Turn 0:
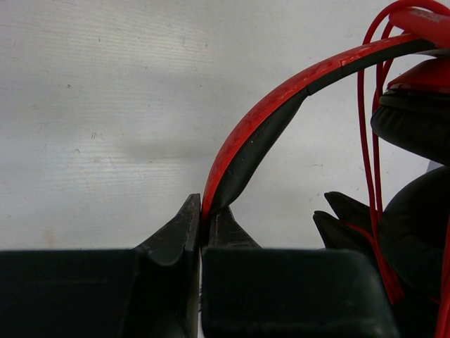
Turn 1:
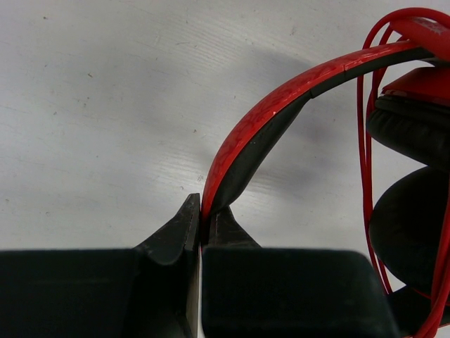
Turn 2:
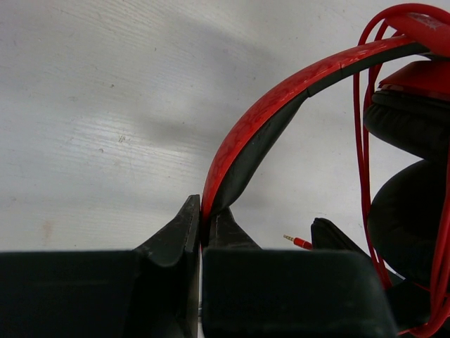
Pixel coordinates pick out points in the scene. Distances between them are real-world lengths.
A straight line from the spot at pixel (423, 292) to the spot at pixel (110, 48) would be 25.7 cm long.
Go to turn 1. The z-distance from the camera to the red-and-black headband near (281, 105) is 11.1 cm.
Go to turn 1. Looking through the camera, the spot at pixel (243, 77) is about 23.8 cm away.
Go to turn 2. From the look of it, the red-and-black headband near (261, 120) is 10.9 cm from the camera.
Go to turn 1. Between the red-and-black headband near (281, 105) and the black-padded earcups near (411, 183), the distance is 10.3 cm.
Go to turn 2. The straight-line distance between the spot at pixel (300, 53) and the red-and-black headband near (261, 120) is 21.1 cm.
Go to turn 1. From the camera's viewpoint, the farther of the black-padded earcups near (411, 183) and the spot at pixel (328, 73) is the black-padded earcups near (411, 183).
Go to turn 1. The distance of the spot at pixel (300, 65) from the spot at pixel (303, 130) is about 5.9 cm.
